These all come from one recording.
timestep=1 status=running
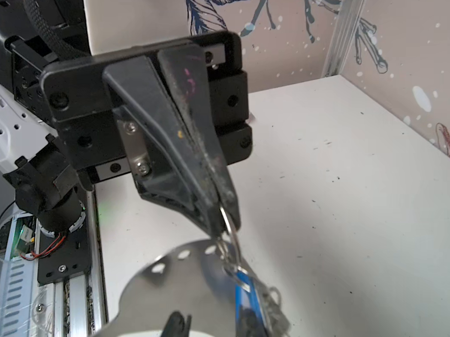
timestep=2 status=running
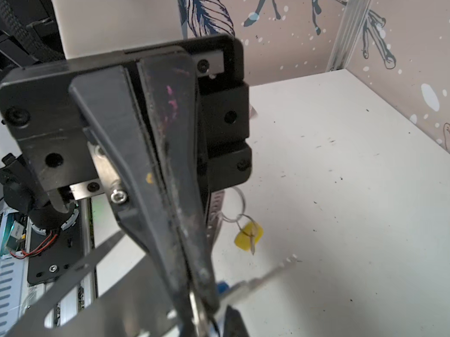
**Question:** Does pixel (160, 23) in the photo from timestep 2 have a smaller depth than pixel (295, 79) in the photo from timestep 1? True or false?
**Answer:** true

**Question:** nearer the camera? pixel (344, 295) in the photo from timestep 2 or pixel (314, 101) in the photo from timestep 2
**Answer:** pixel (344, 295) in the photo from timestep 2

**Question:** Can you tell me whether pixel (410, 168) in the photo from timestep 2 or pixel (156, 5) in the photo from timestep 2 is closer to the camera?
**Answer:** pixel (156, 5) in the photo from timestep 2

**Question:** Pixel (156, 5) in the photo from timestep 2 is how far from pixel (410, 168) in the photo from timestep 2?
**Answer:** 61.6 cm

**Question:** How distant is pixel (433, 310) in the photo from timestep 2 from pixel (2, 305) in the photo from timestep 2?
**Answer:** 57.6 cm

